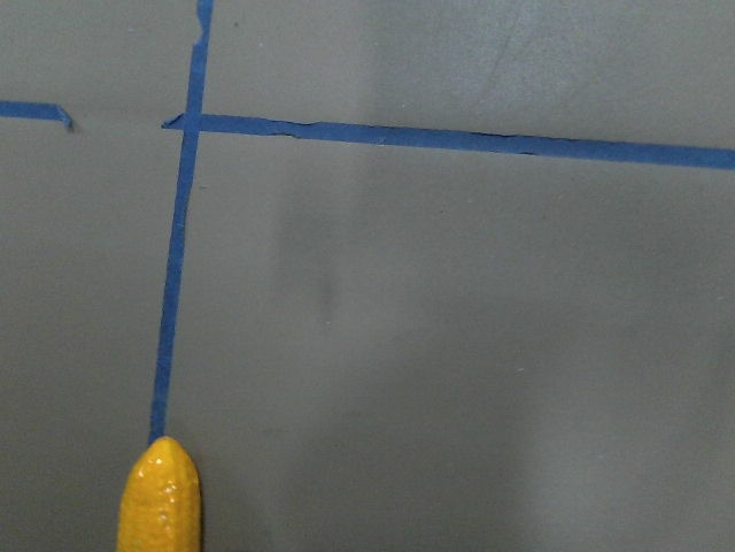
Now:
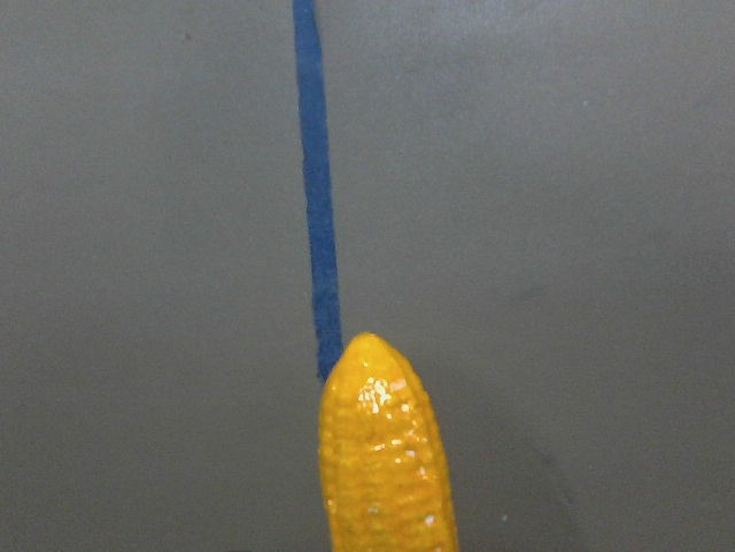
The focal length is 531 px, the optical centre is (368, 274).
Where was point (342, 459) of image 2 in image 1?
[128, 511]
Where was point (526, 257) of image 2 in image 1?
[278, 407]
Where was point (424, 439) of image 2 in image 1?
[173, 510]
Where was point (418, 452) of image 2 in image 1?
[168, 517]
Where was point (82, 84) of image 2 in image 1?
[42, 239]
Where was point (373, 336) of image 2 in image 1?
[168, 440]
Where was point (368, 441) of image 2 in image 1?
[142, 505]
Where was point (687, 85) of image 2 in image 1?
[389, 326]
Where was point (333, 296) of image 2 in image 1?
[164, 404]
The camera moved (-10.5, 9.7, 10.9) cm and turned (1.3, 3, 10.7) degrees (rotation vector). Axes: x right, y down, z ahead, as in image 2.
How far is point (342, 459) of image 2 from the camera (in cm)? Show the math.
Match in image 1: (128, 511)
Lens distortion: small
Without the rotation = (128, 511) rotated by (-1.3, -3, -10.7) degrees = (142, 576)
Parallax in x = 142 − 342 = -200 px
Pixels from centre = 142 − 368 = -226 px
Depth = (focal length × move right − pixels from centre × move ahead) ÷ parallax = (531 × (-10.5) − (-226) × 10.9) ÷ (-200) = (-5575.5 − (-2463.4)) ÷ (-200) = -3112.1 ÷ (-200) = 15.6 cm
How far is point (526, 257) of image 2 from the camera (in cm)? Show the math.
Match in image 1: (278, 407)
Lens distortion: small
Without the rotation = (278, 407) rotated by (-1.3, -3, -10.7) degrees = (277, 438)
Parallax in x = 277 − 526 = -249 px
Pixels from centre = 277 − 368 = -91 px
Depth = (focal length × move right − pixels from centre × move ahead) ÷ parallax = (531 × (-10.5) − (-91) × 10.9) ÷ (-249) = (-5575.5 − (-991.9)) ÷ (-249) = -4583.6 ÷ (-249) = 18.4 cm
